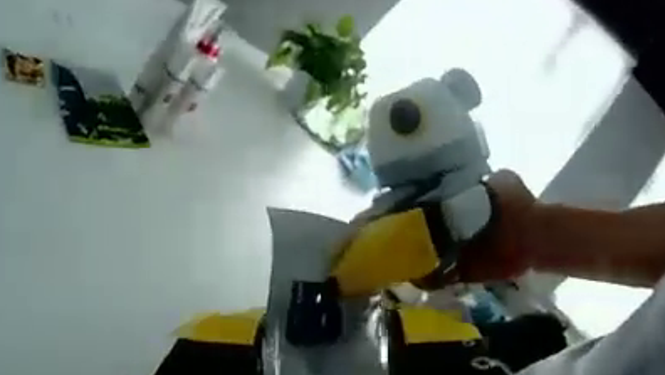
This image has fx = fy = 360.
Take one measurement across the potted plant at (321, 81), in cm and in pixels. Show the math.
Actual size ≈ 35.3 cm
Endpoints: (306, 26), (331, 114)
Size in pixels = sqrt((331 - 306)^2 + (114 - 26)^2) = 91 px
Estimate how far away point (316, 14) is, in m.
2.856
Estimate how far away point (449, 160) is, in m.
0.216
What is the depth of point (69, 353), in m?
0.146
